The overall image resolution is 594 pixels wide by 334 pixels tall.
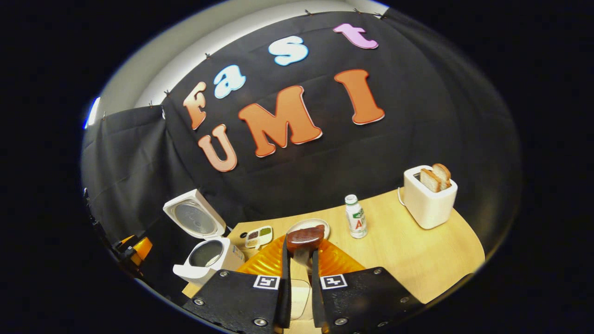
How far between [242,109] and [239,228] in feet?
2.764

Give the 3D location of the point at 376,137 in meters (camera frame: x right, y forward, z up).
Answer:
(0.362, 0.603, 0.171)

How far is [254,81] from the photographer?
0.621m

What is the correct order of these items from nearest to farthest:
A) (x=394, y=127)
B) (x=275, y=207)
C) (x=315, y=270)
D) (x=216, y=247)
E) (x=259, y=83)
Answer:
1. (x=315, y=270)
2. (x=216, y=247)
3. (x=394, y=127)
4. (x=259, y=83)
5. (x=275, y=207)

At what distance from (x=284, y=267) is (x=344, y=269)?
4.2cm

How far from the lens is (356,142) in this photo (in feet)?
2.095

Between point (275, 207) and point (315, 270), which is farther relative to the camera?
point (275, 207)

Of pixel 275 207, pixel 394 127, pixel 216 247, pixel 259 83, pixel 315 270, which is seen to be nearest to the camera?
pixel 315 270

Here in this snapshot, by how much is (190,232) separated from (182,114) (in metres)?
0.982

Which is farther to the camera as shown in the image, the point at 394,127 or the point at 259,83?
the point at 259,83

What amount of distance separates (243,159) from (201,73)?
816 mm

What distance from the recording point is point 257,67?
0.582 meters

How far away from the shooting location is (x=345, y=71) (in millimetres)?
509

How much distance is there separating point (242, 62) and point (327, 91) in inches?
21.03

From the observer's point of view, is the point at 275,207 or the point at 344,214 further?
the point at 275,207

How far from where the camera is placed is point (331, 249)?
4.15 inches

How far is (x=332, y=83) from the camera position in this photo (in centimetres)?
55.1

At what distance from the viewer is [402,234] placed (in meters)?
0.366

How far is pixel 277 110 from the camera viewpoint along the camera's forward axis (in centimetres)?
66.0

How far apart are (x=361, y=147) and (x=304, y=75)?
47.5 centimetres

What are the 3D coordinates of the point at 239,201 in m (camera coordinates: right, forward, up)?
(-0.435, 1.004, -0.266)

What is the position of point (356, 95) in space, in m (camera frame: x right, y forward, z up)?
(0.258, 0.549, 0.378)

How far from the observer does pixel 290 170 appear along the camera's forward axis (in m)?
0.780
